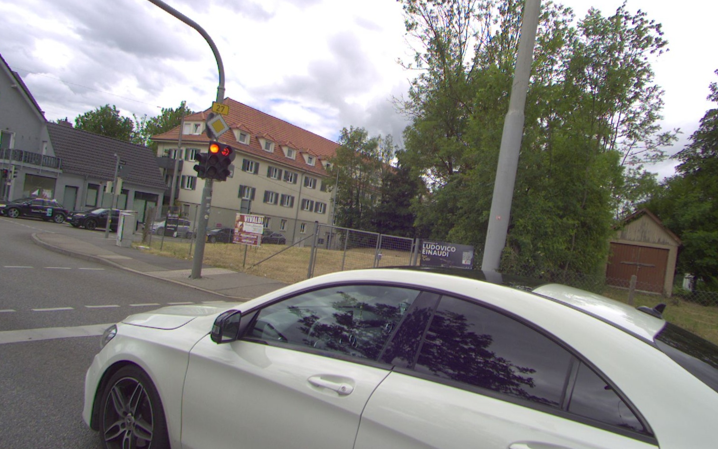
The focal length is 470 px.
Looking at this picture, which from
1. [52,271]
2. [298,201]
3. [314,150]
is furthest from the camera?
[314,150]

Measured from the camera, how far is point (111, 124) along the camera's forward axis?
50.5 meters

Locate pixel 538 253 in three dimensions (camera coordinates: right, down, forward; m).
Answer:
(3.88, 0.60, 9.93)

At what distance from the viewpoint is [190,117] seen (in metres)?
53.3

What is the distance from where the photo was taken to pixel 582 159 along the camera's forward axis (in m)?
11.2

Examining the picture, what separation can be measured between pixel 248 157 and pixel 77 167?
17.6 m

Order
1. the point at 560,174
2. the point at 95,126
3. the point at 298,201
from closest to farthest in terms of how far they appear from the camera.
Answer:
the point at 560,174 < the point at 95,126 < the point at 298,201

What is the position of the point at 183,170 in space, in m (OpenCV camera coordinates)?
(-18.78, -5.54, 51.92)

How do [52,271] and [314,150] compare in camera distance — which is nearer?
[52,271]

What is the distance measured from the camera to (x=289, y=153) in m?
60.7

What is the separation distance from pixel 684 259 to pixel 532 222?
14964 mm

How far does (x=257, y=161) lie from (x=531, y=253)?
156 feet

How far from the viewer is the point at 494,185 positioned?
429 inches

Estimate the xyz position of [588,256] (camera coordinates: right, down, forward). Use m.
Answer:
(6.42, 0.85, 12.70)

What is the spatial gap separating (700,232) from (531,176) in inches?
500

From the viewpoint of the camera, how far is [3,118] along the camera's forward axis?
38.4 metres

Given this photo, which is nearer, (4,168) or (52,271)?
(52,271)

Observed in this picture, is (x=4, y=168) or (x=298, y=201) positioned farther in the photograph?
(x=298, y=201)

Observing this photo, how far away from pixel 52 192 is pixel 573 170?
39.5m

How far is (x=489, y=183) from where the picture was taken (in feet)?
36.9

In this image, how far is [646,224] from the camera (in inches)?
824

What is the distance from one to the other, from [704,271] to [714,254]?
110 centimetres

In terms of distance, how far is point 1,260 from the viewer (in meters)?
11.0
